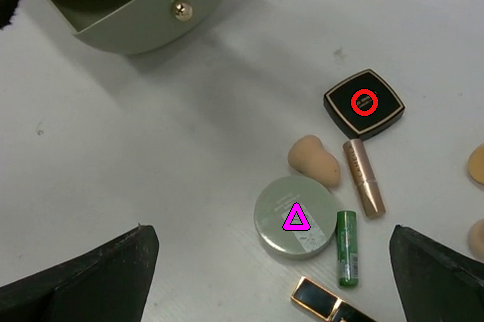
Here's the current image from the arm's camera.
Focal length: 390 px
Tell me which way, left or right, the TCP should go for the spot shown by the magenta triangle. Right.
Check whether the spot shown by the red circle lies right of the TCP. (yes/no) yes
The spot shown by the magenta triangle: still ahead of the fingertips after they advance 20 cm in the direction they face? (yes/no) no
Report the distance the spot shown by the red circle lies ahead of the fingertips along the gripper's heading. Around 24.4 cm to go.
